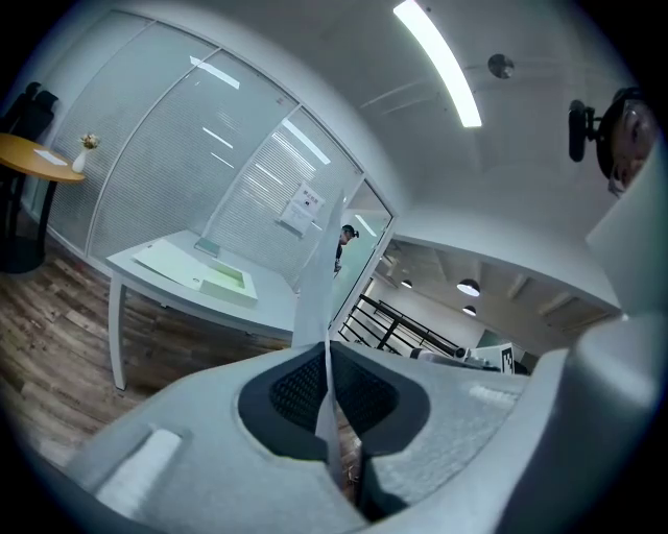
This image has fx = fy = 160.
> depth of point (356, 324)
9.7 ft
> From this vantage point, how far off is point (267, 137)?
3.7 ft
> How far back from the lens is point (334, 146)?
4.9 ft
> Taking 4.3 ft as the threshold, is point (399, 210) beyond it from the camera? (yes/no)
yes
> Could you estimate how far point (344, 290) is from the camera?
7.8 ft
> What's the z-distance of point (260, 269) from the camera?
4.3 ft
